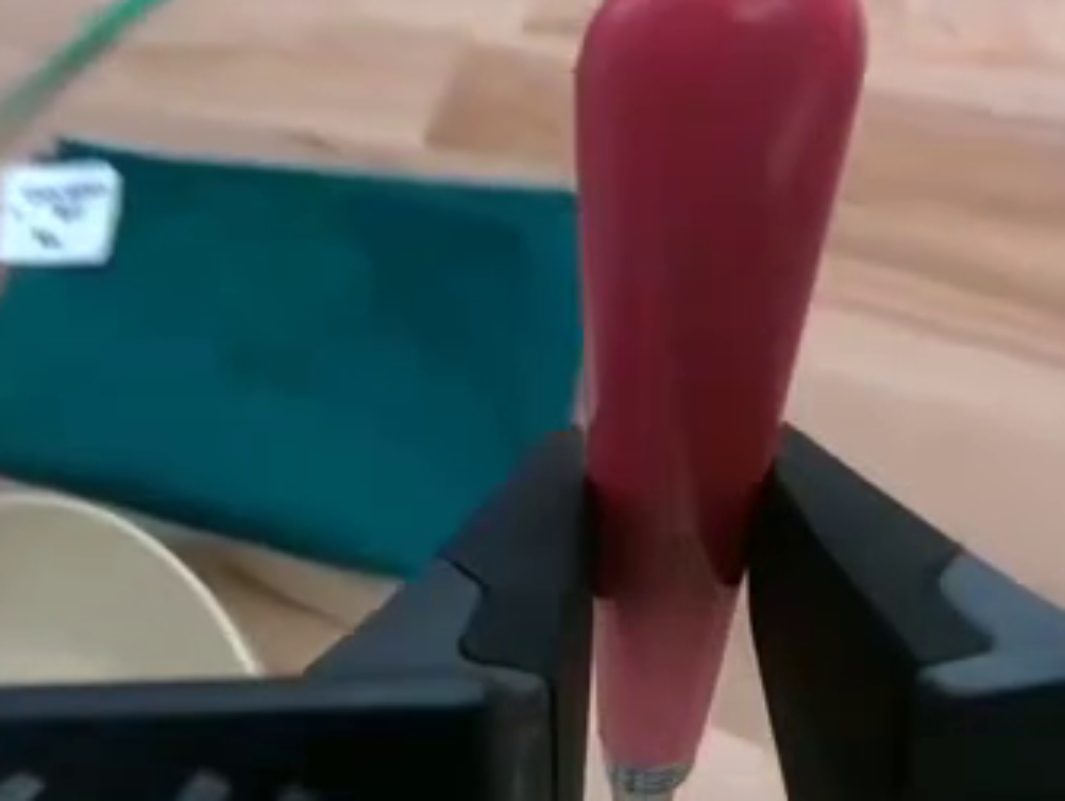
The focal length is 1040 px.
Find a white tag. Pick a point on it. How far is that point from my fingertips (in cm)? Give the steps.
Where the fingertips would meet: at (680, 472), depth ≈ 10.9 cm
White tag: at (58, 196), depth ≈ 37.8 cm
Forward = object depth − fingertip depth = 37.8 − 10.9 = 26.9 cm
Right of the fingertips ≈ -20.1 cm
Down from the fingertips ≈ -5.5 cm
Distance = √(forward² + right² + down²) = √(26.9² + (-20.1)² + (-5.5)²) = 34.0 cm
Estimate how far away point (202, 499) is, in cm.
31.7
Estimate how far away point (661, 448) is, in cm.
8.4
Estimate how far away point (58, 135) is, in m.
0.417
